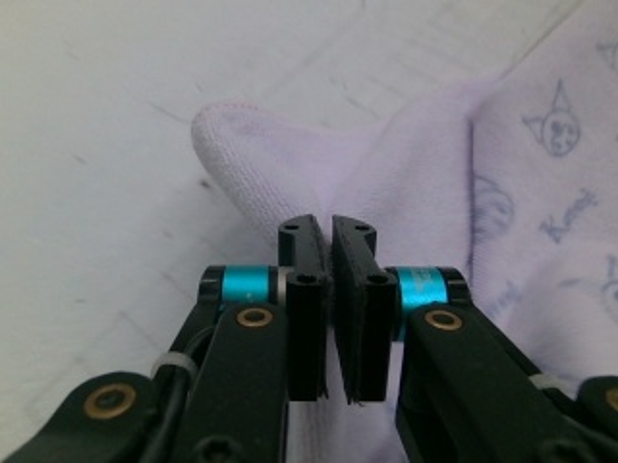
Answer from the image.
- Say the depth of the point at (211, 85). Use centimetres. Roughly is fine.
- Roughly 20cm.
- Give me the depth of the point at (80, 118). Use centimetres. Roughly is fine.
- 19cm from the camera.
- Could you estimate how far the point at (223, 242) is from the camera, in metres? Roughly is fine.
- Somewhere near 0.16m.
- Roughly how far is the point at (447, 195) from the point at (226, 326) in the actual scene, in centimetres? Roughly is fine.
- The distance is about 12cm.
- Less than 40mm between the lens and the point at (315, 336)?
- no
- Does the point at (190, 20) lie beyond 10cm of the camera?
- yes
